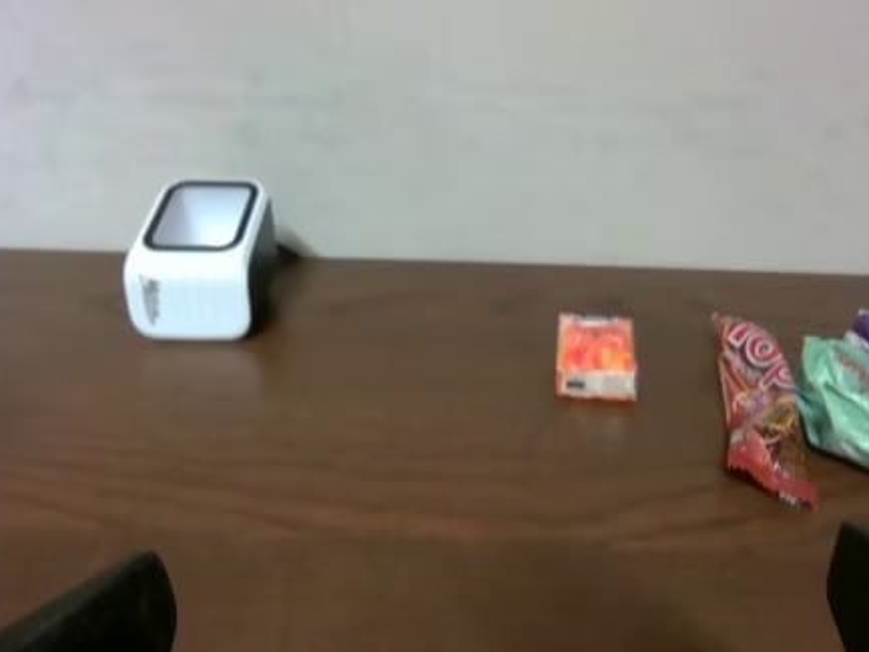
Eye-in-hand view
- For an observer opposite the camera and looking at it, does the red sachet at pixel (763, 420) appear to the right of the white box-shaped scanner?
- no
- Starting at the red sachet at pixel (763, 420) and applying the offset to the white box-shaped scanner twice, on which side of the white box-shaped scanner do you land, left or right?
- left
